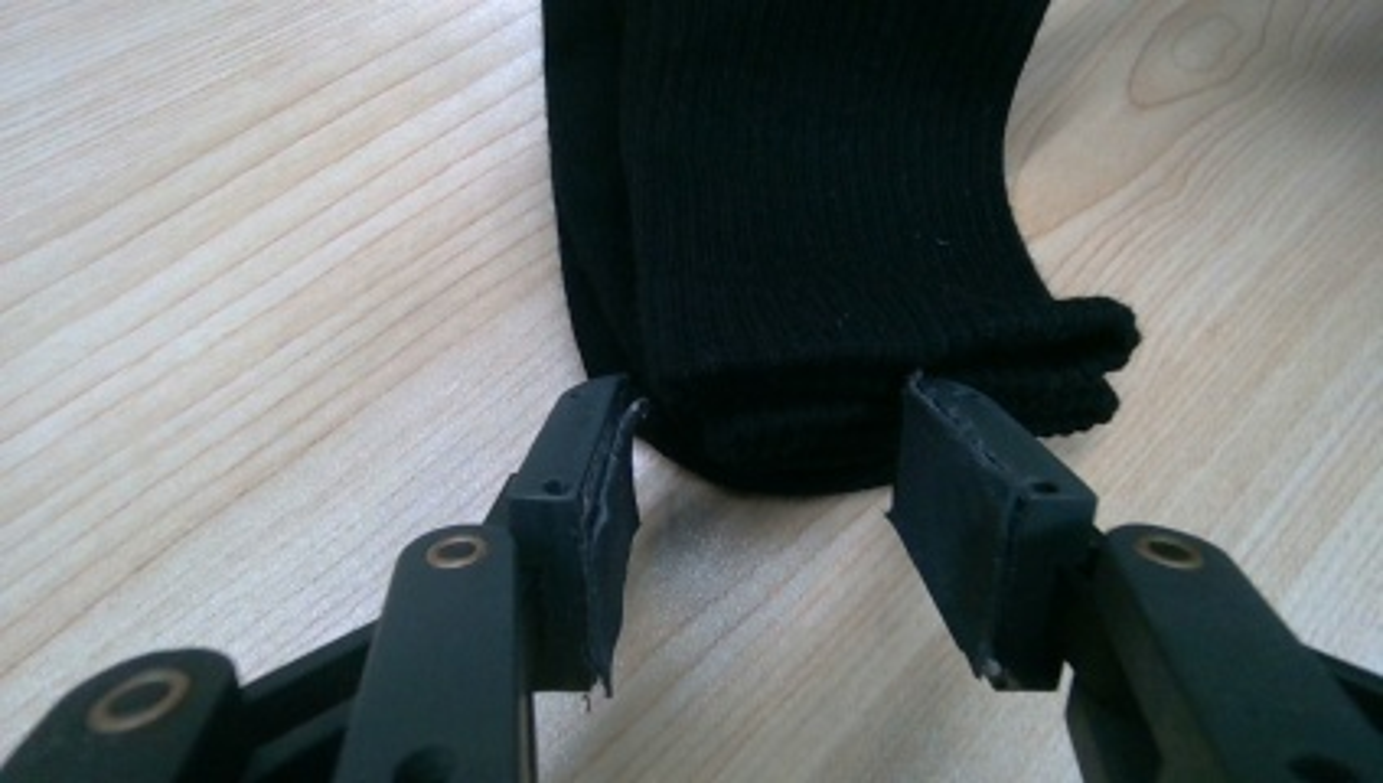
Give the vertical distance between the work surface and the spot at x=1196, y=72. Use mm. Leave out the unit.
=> 0
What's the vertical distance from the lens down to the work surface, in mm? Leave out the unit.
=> 120
